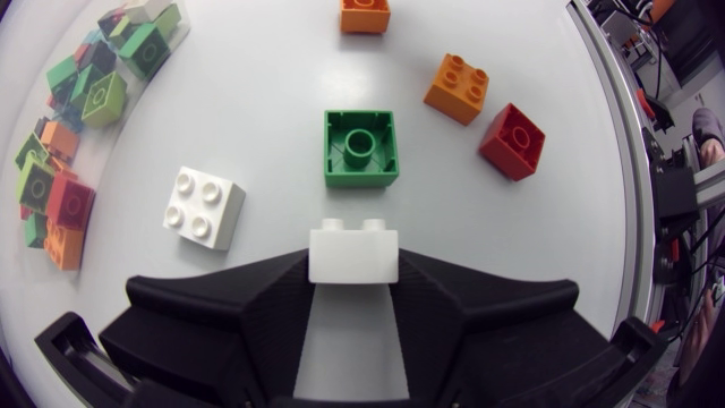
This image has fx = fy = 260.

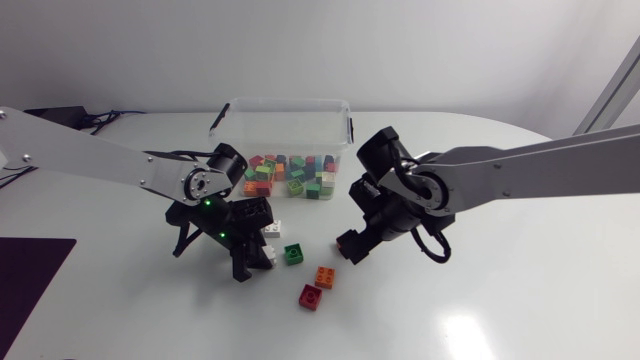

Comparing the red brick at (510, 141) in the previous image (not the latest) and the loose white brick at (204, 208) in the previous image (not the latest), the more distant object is the red brick.
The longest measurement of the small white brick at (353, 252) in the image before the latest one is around 0.032m.
